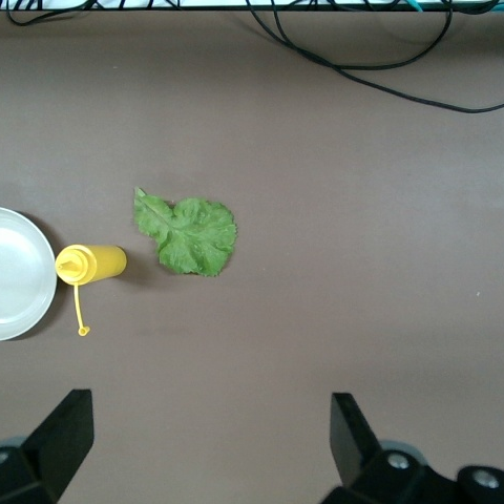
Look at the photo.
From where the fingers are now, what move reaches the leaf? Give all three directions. Left 56 millimetres, up 38 millimetres, forward 443 millimetres.
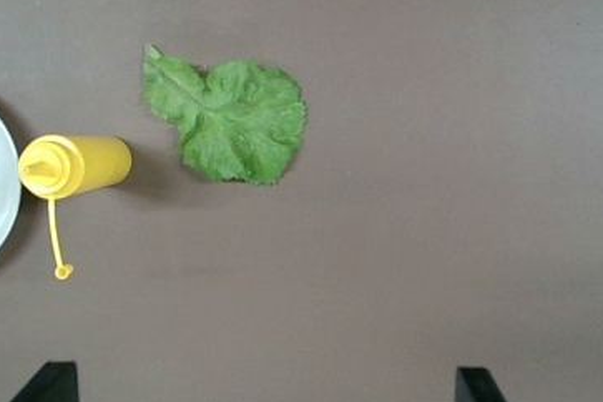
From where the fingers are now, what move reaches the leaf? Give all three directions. Left 56 millimetres, up 35 millimetres, forward 443 millimetres.
